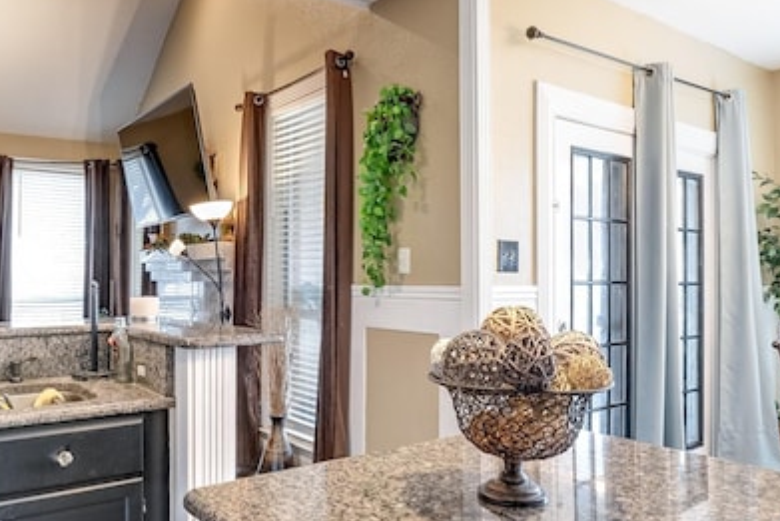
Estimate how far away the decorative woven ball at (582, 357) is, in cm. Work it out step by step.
Edge pixels: (580, 331), (580, 391)
Physical size ≈ 7.9 cm
Size in the image = 391 − 331 = 60 px
Focal length ≈ 660 px
Depth = focal length × physical size ÷ size in the image = 660 × 7.9 ÷ 60 = 86.9 cm
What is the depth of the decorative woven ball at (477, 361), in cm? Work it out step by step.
Edge pixels: (441, 358), (501, 358)
Physical size ≈ 7.8 cm
Size in the image = 501 − 441 = 60 px
Depth = focal length × physical size ÷ size in the image = 660 × 7.8 ÷ 60 = 85.8 cm
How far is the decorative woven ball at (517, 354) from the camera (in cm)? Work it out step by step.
Edge pixels: (504, 306), (541, 391)
Physical size ≈ 11.5 cm
Size in the image = √((541 − 504)² + (391 − 306)²) = 93 px
Depth = focal length × physical size ÷ size in the image = 660 × 11.5 ÷ 93 = 81.6 cm
